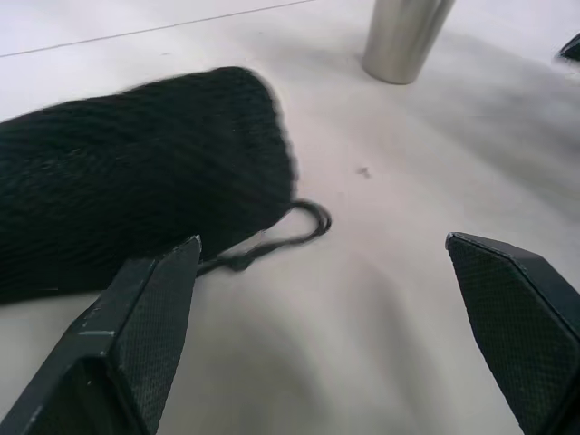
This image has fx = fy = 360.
**The spot at pixel (151, 378) closer than 10 cm to the lens? Reply YES or NO.**
YES.

**The spot at pixel (553, 318) closer than 10 cm to the lens? Reply YES or NO.**
YES.

**The spot at pixel (553, 381) closer than 4 cm to the lens? Reply YES or NO.**
NO.

**The spot at pixel (375, 79) closer than 20 cm to the lens? Reply YES or NO.**
NO.

